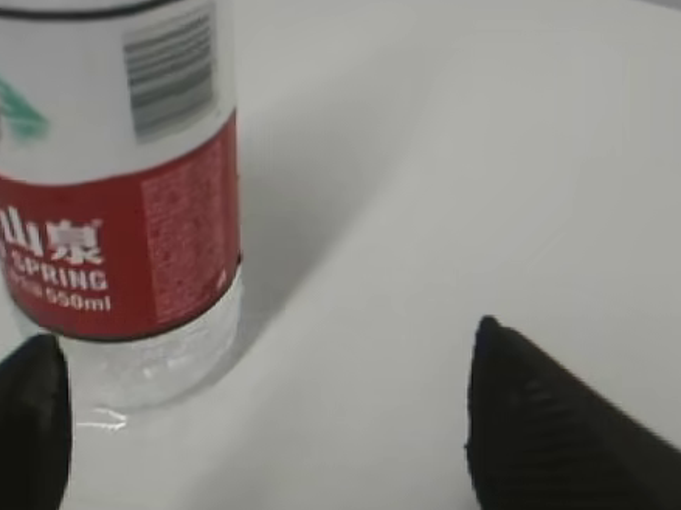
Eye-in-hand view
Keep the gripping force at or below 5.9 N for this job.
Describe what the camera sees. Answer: A clear plastic bottle with a red and white label is at the left, on a plain pale surface. Its top is out of view, and a soft shadow falls beside it. Two dark gripper fingers show at the lower left and lower right edges.
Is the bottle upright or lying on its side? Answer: Upright.
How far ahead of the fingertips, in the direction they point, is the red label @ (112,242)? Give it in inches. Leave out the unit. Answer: 2.0
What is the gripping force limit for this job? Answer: 5.9 N
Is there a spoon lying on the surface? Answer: No, there isn't.
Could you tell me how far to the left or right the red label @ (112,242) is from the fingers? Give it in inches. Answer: left 1.3
